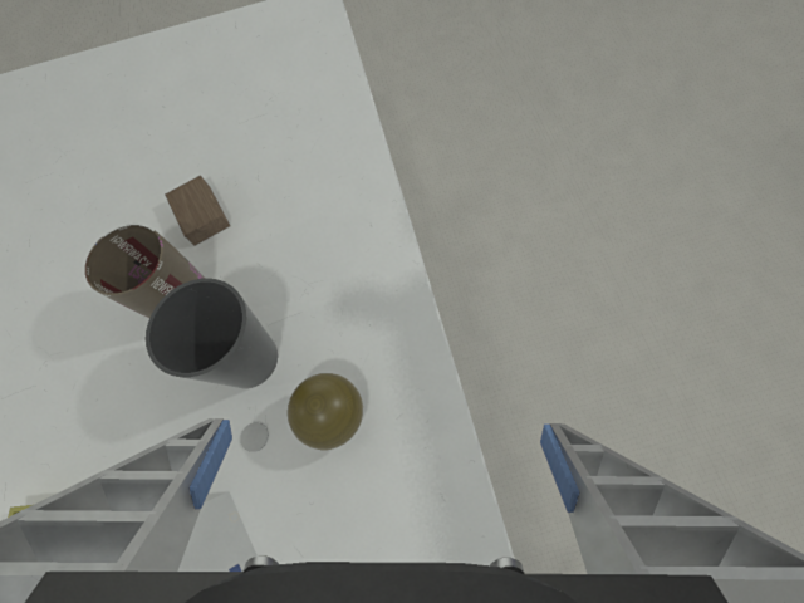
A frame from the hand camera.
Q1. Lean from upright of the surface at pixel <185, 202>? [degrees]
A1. ~90 deg

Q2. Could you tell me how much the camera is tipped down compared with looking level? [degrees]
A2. ~67 deg

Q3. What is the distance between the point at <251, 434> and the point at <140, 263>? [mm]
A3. ~179 mm

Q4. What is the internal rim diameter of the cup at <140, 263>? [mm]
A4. ~59 mm

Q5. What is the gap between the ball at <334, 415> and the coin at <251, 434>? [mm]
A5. ~34 mm

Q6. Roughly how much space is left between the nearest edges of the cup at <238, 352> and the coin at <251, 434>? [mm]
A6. ~29 mm

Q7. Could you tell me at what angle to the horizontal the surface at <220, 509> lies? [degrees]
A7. ~43 deg

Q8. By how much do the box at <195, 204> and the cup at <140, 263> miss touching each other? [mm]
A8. ~30 mm

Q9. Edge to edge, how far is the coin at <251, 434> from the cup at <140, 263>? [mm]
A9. ~110 mm

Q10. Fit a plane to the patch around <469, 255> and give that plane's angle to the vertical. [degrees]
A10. ~90 deg

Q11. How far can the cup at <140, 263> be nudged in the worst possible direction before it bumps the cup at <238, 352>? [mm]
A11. ~25 mm

